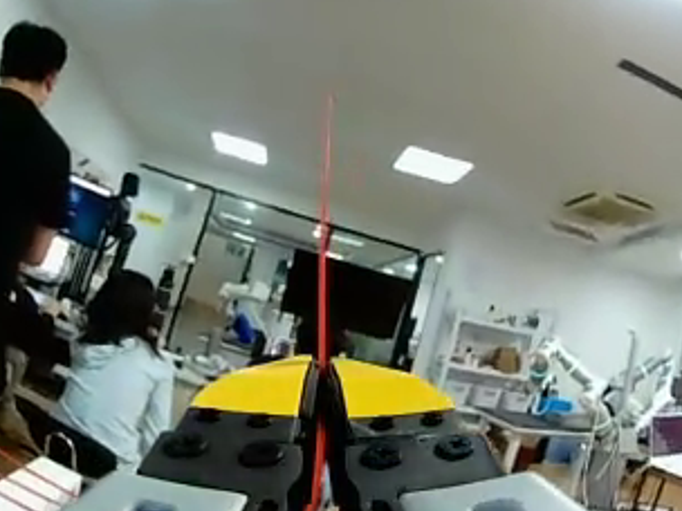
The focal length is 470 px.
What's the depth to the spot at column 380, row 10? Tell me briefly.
Maybe 207 centimeters.
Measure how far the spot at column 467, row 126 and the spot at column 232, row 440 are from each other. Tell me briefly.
Close to 323 centimeters.
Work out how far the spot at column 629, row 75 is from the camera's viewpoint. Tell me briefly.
Depth: 197 centimeters.
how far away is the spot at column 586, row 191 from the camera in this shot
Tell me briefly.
353 centimeters.
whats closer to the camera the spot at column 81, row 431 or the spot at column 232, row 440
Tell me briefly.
Going with the spot at column 232, row 440.
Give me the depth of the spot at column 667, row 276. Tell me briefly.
It's about 481 centimeters away.
